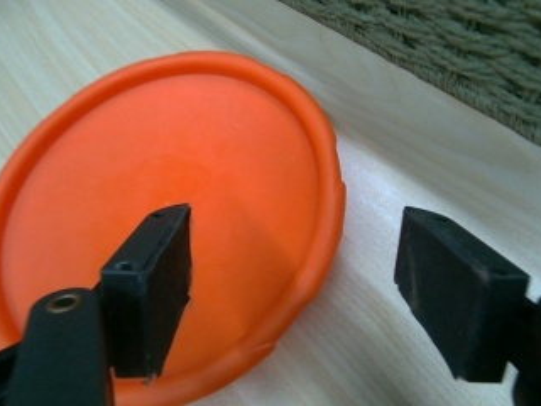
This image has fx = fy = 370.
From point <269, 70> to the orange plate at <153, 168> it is 6.6 cm.
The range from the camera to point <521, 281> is 6.5 cm.
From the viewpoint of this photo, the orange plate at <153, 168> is 16.3 cm away.
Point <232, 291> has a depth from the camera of 13.2 cm.
